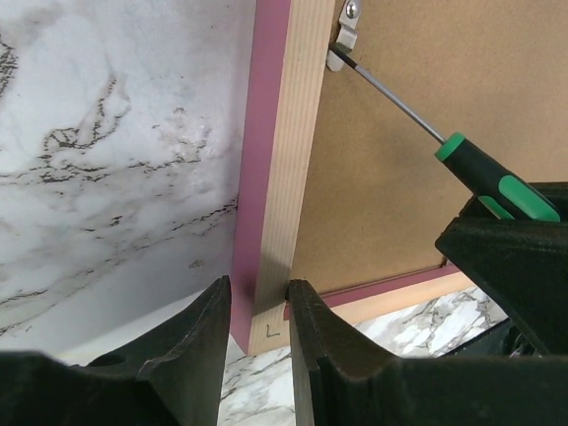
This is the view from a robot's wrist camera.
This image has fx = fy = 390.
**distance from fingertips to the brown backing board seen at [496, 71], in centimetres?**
14.6

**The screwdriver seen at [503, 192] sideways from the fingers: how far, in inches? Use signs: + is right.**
2.9

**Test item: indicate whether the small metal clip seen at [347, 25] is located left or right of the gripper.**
right

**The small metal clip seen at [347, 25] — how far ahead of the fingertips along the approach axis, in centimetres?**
5.4

